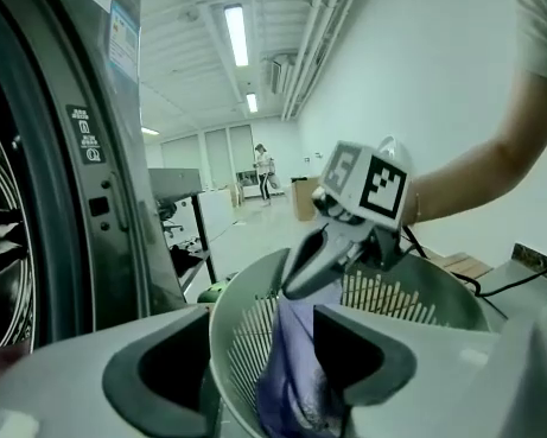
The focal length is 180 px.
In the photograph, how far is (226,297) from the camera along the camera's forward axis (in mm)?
234

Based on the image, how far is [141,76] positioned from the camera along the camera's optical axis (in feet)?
6.714

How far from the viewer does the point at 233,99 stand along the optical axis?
3.586m

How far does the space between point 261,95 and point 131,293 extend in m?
4.565

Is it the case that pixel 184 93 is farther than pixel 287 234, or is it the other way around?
pixel 184 93

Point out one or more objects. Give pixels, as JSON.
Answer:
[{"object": "hanging purple cloth", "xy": [296, 376]}]

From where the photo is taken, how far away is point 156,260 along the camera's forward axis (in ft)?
0.609

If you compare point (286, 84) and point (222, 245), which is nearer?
point (222, 245)

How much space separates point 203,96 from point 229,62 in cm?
142.5

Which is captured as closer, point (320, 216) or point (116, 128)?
point (116, 128)

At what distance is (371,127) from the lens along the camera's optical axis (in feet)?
5.475

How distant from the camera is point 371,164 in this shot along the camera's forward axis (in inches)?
5.70

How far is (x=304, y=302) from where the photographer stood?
7.62 inches

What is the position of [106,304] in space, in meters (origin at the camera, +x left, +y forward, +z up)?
(0.145, 0.110, -0.076)

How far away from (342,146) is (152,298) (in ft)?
0.883

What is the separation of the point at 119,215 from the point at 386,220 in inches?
10.12

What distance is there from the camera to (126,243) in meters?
0.144

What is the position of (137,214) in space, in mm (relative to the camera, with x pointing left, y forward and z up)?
(141, 156, 5)
